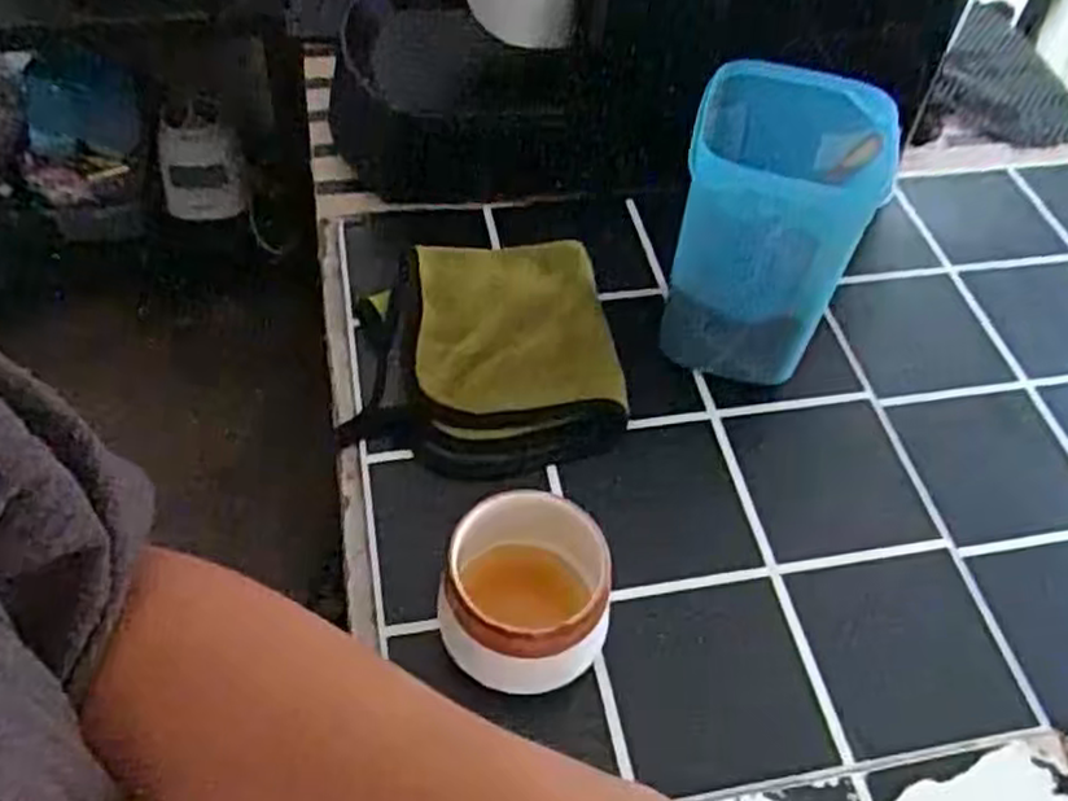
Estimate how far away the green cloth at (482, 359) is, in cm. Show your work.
Opposite edges: (337, 427), (626, 427)
Real span ≈ 16.8 cm
Apparent span = 626 - 337 = 289 px
Focal length ≈ 910 px
Depth = focal length · real span / apparent span = 910 · 16.8 / 289 = 52.9 cm
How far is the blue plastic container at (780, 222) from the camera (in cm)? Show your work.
Opposite edges: (813, 71), (750, 384)
Real span ≈ 17.7 cm
Apparent span = √((813 - 750)² + (384 - 71)²) = 319 px
Depth = focal length · real span / apparent span = 910 · 17.7 / 319 = 50.5 cm
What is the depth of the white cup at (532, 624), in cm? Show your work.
Opposite edges: (523, 489), (523, 695)
Real span ≈ 9.2 cm
Apparent span = 695 - 489 = 206 px
Depth = focal length · real span / apparent span = 910 · 9.2 / 206 = 40.6 cm
